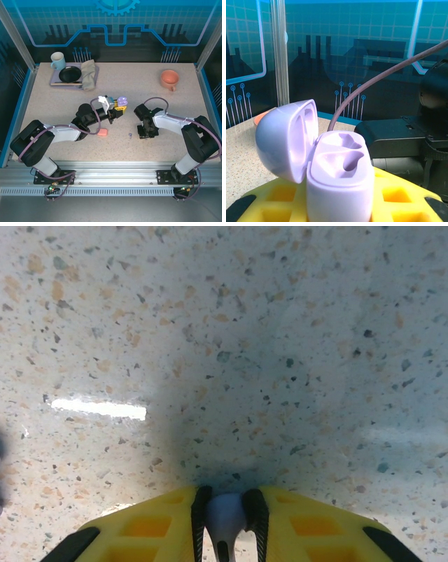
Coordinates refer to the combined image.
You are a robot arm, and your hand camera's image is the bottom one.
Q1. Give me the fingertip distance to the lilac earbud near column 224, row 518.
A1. Distance is 11mm.

